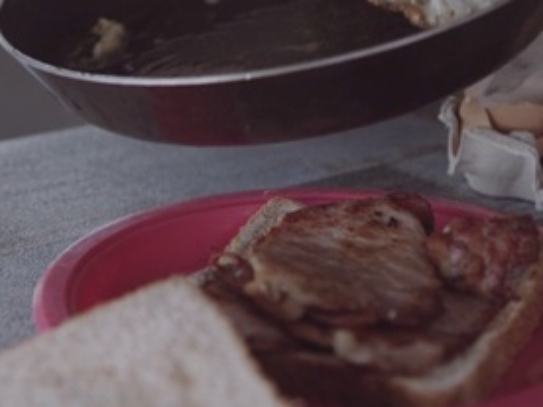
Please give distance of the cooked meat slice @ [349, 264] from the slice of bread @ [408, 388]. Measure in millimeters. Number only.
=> 69
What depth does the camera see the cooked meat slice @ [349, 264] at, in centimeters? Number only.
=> 77
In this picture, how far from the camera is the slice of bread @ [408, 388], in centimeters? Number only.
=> 71
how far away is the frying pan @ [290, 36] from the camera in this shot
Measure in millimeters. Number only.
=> 927
